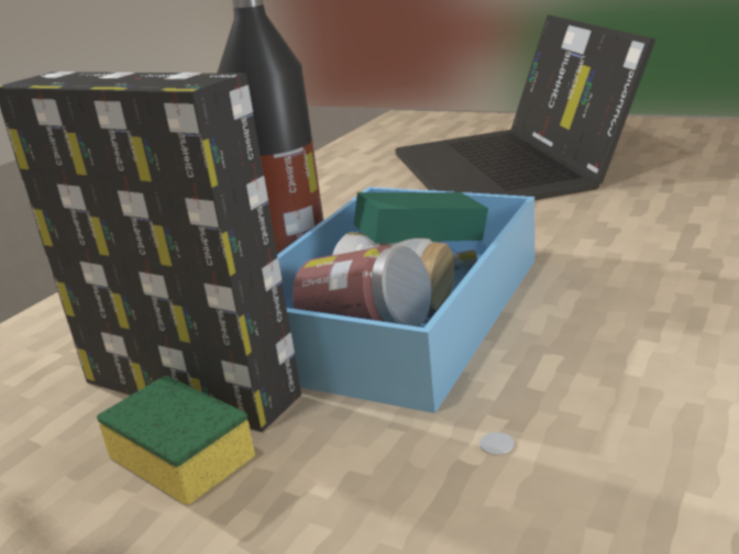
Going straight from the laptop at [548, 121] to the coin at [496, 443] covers 74 centimeters.
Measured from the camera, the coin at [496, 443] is 56 centimeters away.
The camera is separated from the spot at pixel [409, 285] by 66 centimeters.
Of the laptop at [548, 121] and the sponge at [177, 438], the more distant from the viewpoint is the laptop.
